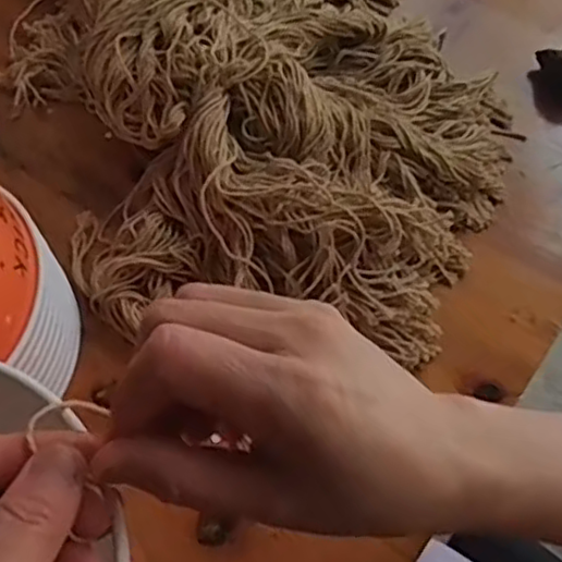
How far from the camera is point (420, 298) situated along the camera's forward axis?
1.281 feet

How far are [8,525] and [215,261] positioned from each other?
0.732ft

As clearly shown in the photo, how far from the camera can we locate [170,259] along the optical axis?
39.8 cm

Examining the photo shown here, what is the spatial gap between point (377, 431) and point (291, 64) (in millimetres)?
262

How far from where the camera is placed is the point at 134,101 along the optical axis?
16.54 inches

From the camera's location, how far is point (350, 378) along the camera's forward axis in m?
0.215

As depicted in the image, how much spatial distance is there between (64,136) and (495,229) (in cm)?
29.0

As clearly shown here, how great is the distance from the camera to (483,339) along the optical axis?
394 millimetres

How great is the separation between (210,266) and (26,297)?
0.343 feet

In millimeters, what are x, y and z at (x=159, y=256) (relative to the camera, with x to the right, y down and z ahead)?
(-68, -14, 398)

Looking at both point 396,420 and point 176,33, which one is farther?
point 176,33

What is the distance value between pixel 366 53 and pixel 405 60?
2.8cm

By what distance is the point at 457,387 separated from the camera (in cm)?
38.9

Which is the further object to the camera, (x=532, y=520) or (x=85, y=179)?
(x=85, y=179)

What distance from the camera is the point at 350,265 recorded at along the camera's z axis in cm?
37.4

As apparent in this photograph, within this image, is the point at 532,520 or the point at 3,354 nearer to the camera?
the point at 532,520

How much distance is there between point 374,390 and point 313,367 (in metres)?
0.026

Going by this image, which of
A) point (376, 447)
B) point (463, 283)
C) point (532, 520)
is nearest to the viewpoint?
point (376, 447)

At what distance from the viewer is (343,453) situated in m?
0.212

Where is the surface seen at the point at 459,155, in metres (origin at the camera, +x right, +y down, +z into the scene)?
(0.107, -0.075, 0.426)

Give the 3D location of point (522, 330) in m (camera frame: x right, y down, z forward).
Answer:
(0.134, 0.027, 0.399)

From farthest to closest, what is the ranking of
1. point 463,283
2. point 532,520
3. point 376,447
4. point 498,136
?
point 498,136 → point 463,283 → point 532,520 → point 376,447

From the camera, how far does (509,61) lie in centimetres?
52.9
